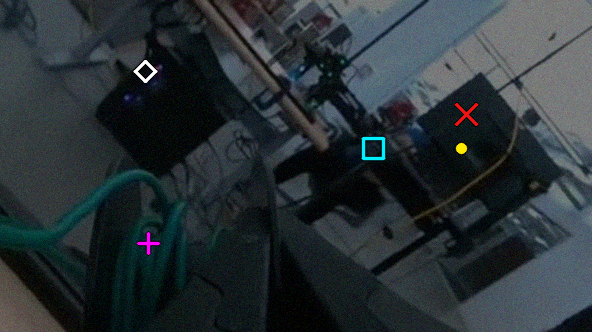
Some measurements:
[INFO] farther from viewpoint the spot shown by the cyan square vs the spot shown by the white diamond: the spot shown by the cyan square
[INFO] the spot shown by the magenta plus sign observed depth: 0.10 metres
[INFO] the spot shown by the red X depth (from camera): 2.56 metres
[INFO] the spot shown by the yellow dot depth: 2.55 metres
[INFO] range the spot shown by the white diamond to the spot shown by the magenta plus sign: 2.43 metres
